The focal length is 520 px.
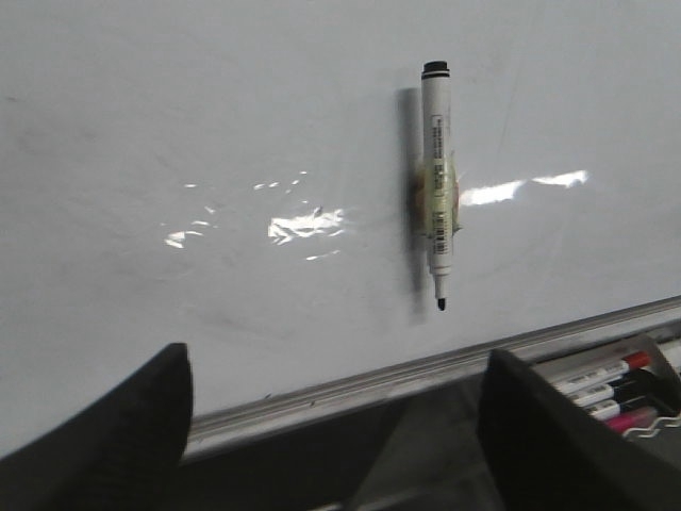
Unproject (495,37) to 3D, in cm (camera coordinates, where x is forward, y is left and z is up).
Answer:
(30.4, -8.9, 11.3)

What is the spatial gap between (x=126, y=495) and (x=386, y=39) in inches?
9.75

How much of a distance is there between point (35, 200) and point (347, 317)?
6.23 inches

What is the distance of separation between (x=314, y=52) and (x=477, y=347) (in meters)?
0.195

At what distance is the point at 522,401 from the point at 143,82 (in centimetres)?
20.9

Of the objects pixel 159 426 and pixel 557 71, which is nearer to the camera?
pixel 159 426

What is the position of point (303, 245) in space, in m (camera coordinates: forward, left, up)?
(0.272, 0.019, -0.006)

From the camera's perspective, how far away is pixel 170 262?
0.249 m

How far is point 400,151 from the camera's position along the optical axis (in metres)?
0.287

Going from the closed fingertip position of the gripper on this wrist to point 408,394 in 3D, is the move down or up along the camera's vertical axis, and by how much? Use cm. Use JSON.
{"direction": "down", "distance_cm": 5.9}

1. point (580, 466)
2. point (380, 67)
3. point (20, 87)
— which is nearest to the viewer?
point (580, 466)

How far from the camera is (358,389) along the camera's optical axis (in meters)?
0.292

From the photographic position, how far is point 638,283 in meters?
0.369

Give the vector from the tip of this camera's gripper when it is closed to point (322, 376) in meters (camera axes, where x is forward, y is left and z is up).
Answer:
(0.167, 0.009, -0.044)

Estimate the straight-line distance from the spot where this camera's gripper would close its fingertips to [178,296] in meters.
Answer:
0.156

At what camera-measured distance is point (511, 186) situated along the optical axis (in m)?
0.318

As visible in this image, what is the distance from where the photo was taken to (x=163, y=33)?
23.9 cm

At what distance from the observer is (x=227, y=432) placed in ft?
0.875

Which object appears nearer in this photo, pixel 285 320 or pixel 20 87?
pixel 20 87

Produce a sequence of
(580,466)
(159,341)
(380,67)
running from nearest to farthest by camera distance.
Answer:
1. (580,466)
2. (159,341)
3. (380,67)

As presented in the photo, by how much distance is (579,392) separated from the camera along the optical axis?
0.508 meters

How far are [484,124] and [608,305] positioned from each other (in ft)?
0.521

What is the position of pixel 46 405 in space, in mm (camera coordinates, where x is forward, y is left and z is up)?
(236, 131, -76)

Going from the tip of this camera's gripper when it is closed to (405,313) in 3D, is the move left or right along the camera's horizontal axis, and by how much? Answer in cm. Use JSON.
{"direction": "right", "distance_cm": 3.7}

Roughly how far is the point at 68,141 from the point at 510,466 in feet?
0.700

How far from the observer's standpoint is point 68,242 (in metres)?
0.232

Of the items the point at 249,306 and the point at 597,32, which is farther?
the point at 597,32
